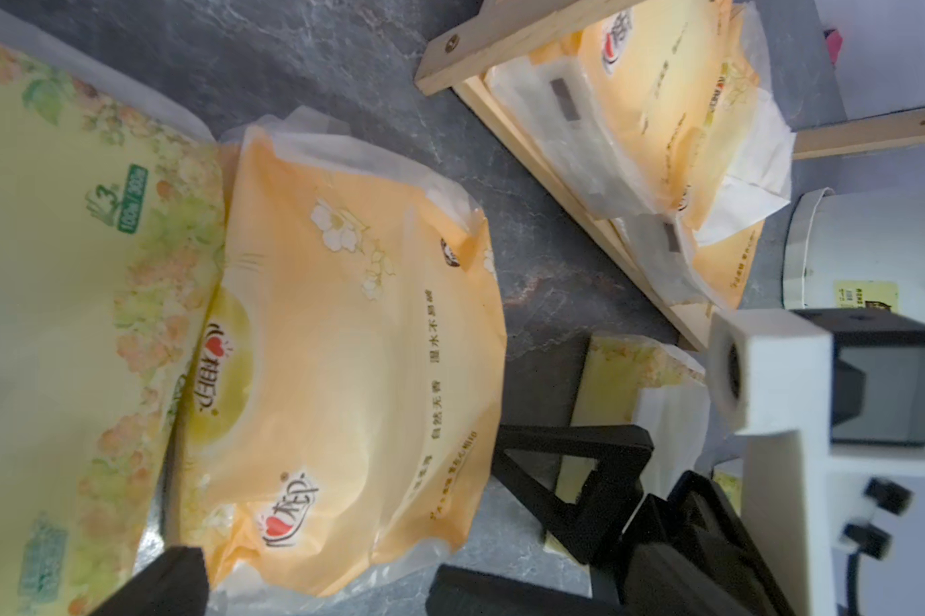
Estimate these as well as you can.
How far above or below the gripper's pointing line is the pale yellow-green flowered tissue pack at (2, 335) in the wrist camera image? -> 4.2 cm up.
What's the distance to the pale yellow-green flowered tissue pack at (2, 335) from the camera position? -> 9.3 cm.
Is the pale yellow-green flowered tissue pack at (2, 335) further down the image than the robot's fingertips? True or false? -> False.
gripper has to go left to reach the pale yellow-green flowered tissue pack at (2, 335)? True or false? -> True.
